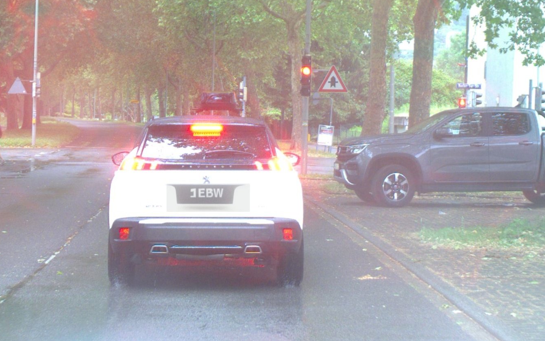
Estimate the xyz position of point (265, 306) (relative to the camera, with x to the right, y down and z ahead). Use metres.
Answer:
(-0.06, 1.14, 11.83)

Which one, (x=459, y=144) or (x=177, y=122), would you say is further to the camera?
(x=459, y=144)

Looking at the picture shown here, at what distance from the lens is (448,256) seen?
15492mm

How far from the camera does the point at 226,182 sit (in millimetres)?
11940

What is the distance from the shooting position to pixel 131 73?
1192 cm

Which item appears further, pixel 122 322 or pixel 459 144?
pixel 459 144

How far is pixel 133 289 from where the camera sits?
12.0 metres

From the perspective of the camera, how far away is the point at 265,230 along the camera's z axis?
11917 mm

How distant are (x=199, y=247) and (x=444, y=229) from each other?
846cm

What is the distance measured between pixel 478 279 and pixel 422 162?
11627 mm

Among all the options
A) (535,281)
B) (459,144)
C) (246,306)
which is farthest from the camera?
(459,144)

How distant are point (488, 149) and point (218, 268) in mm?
13824

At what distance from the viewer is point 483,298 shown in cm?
1211

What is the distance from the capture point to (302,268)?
12135 mm

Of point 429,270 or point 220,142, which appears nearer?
point 220,142

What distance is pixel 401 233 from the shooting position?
1885 centimetres

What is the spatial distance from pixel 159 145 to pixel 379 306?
232 cm

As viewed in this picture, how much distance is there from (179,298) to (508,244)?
19.6 ft

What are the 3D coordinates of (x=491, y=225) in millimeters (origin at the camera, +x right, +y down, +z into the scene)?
(3235, 808, 20799)

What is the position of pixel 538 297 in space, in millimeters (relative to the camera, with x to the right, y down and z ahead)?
(2352, 1107, 12444)

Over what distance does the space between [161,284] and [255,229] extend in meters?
0.95

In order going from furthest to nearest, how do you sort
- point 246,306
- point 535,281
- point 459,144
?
point 459,144 > point 535,281 > point 246,306

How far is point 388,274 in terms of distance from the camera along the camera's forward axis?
559 inches
